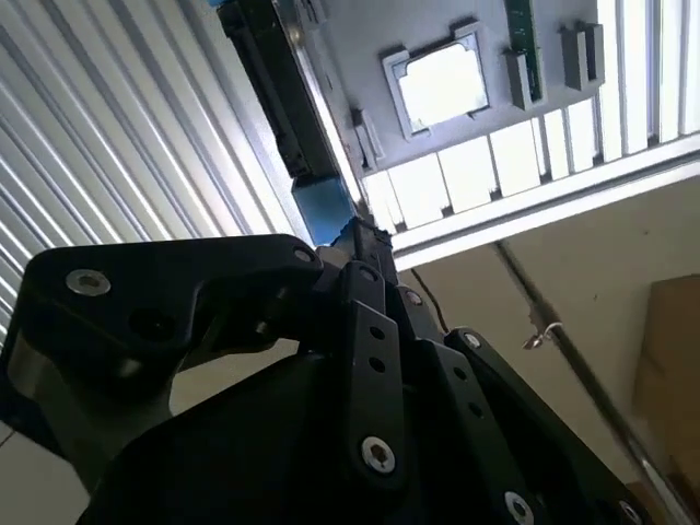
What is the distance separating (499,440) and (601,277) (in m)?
1.407

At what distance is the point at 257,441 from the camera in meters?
0.064

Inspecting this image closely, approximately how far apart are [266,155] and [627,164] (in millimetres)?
275

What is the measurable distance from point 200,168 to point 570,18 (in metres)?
0.270

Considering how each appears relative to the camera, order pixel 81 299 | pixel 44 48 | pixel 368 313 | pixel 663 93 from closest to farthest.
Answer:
pixel 81 299 → pixel 368 313 → pixel 44 48 → pixel 663 93

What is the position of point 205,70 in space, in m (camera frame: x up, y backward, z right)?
(0.132, -0.288, -0.098)

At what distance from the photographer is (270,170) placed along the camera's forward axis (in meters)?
0.327

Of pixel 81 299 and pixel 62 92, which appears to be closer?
pixel 81 299

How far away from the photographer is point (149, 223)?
350mm

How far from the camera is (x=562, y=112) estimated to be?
0.307m

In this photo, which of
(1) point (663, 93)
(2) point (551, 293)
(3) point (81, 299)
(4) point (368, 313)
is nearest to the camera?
(3) point (81, 299)

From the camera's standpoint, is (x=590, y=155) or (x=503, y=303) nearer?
(x=590, y=155)

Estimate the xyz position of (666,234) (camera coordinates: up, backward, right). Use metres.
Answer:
(0.089, -1.208, 0.893)

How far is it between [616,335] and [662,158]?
4.247ft

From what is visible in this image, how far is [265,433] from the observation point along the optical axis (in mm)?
65

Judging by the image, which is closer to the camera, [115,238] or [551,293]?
[115,238]

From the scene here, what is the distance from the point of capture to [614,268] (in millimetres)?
1264

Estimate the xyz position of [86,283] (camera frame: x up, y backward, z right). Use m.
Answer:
(-0.003, -0.069, -0.042)

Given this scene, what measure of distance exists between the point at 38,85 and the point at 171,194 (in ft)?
0.353

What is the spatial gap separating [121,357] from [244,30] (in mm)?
121

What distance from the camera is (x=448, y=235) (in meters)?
0.363

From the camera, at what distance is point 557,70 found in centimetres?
28.2

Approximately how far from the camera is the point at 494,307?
1.253 meters
